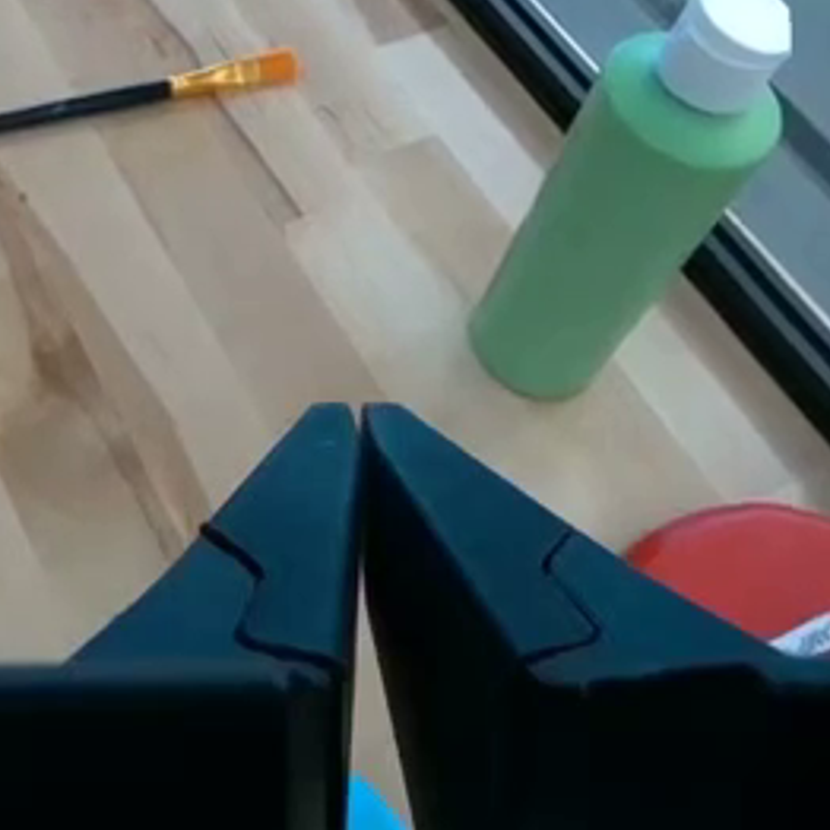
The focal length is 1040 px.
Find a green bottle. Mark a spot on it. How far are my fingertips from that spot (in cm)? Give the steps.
Where the fingertips would meet: pixel (380, 457), depth ≈ 10.9 cm
Green bottle: pixel (676, 125), depth ≈ 26.7 cm
Ahead = object depth - fingertip depth = 26.7 - 10.9 = 15.8 cm
Right of the fingertips ≈ 9.2 cm
Down from the fingertips ≈ -5.9 cm
Straight-line distance = sqrt(ahead^2 + right^2 + down^2) = sqrt(15.8^2 + 9.2^2 + (-5.9)^2) = 19.2 cm
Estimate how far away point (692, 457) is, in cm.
36.8
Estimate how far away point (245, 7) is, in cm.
47.0
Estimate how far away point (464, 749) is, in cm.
7.4
